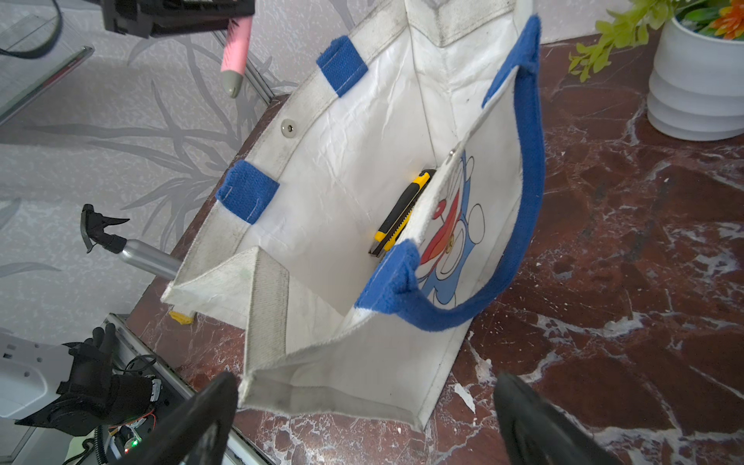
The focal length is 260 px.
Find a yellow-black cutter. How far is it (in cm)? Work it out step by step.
Position in the image: (402, 209)
Endpoints: (375, 256), (426, 169)
Apparent size = sqrt((426 - 375)**2 + (256 - 169)**2) = 101 px
Actual size ~ 14.5 cm
Distance from the camera = focal length * actual size / apparent size = 260 * 14.5 / 101 = 37.3 cm
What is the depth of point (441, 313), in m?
0.17
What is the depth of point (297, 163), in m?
0.24
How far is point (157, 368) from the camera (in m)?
0.47
